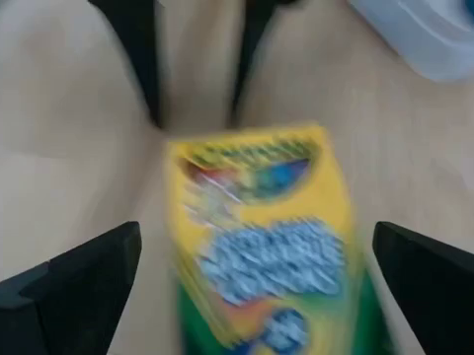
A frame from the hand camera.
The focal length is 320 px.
In the gripper frame, the vertical correction needed to align with the yellow-and-green cardboard crayon box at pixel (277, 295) is 2 centimeters down.
The camera's distance to the yellow-and-green cardboard crayon box comes out to 11 centimeters.
